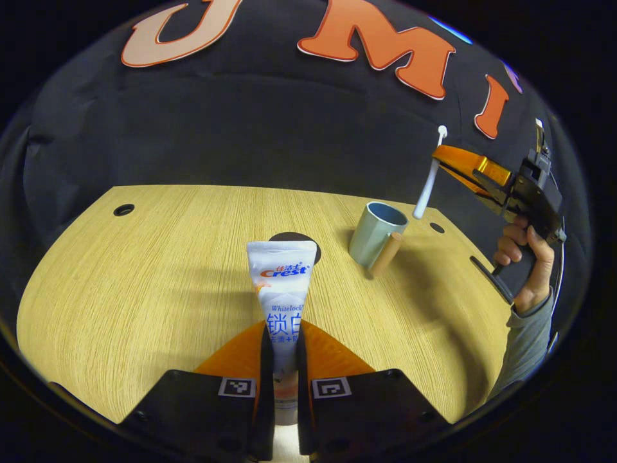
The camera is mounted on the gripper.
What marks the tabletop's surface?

It has a fine, light wood grain.

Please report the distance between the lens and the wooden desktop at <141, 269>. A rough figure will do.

268 mm

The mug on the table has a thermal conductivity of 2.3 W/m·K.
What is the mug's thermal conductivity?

2.3 W/m·K

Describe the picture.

A fisheye view shows a gripper holding a Crest tube over a wooden table with a mug, while a hand at right operates another gripper holding a white stick-like object.

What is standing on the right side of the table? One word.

Mug

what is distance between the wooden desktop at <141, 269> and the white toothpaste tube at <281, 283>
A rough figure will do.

320 mm

